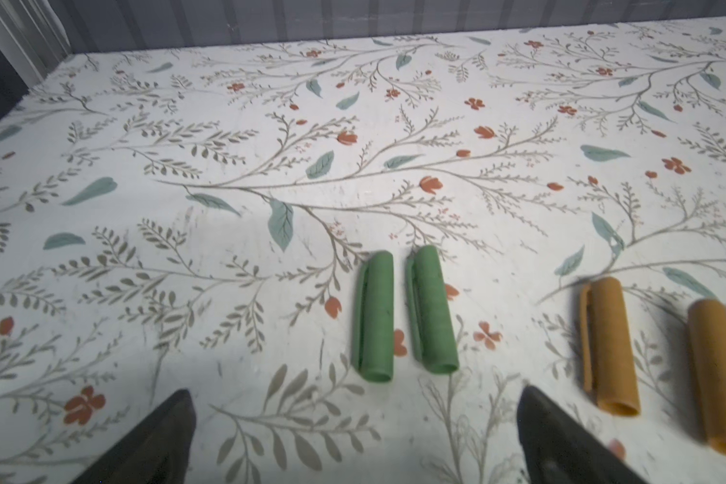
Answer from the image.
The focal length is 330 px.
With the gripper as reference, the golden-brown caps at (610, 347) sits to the right.
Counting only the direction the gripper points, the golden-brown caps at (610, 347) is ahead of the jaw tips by 35 mm.
